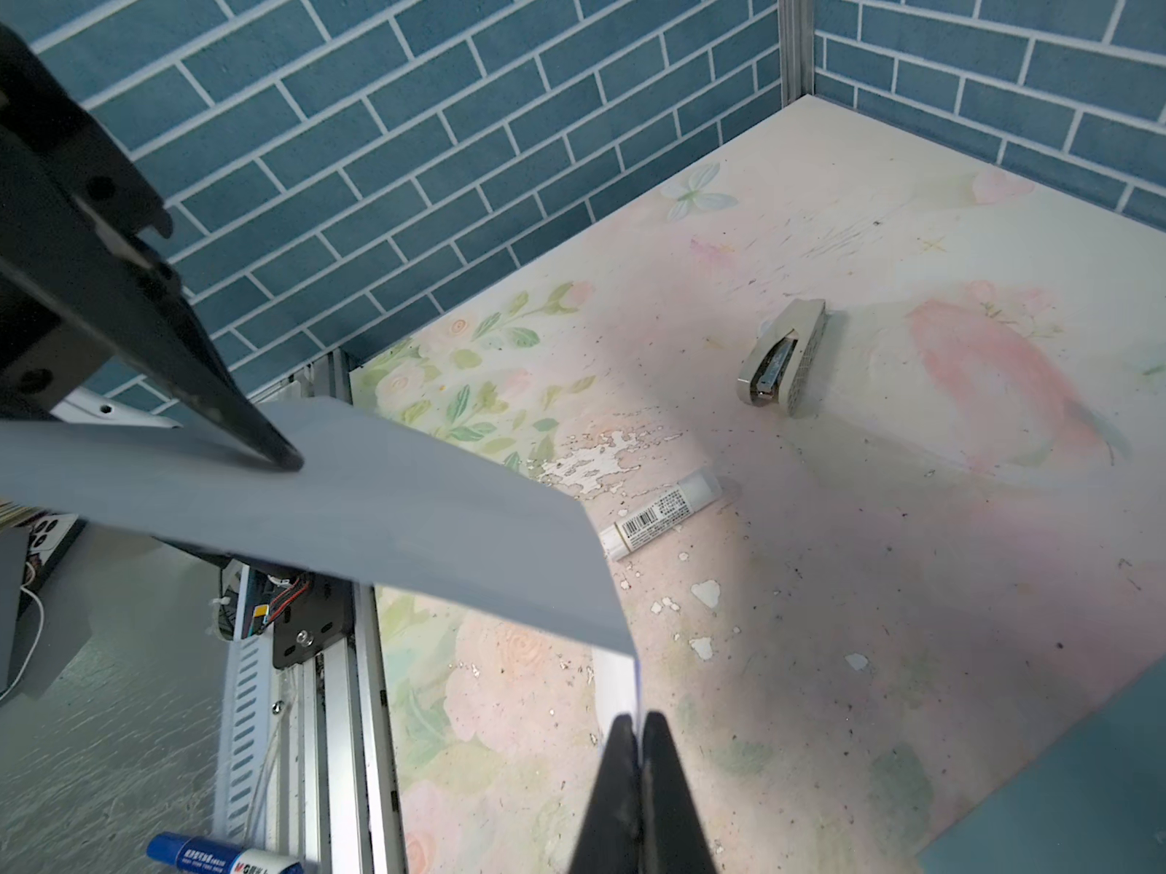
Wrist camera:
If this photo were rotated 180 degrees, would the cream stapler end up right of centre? No
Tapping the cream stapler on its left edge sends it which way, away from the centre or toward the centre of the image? Away from the centre
